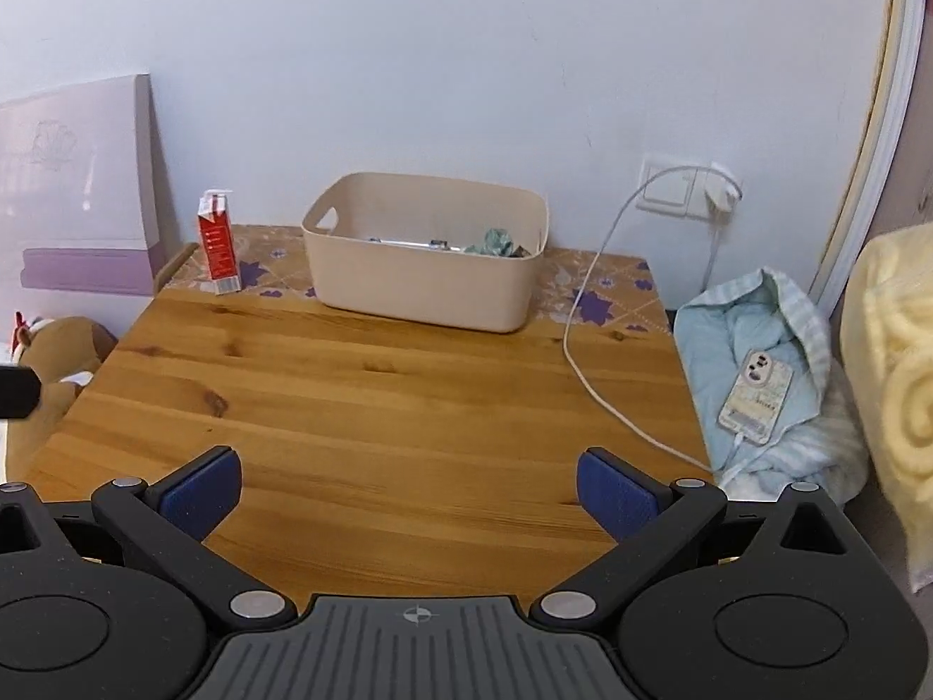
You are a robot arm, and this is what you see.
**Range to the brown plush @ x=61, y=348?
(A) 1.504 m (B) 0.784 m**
(B)

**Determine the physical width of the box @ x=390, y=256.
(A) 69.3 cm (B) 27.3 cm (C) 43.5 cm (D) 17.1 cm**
(B)

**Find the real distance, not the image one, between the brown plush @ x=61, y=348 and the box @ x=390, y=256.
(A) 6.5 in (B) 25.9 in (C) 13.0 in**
(B)

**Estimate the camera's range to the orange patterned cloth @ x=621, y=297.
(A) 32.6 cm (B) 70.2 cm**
(B)

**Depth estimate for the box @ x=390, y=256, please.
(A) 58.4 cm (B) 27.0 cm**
(A)

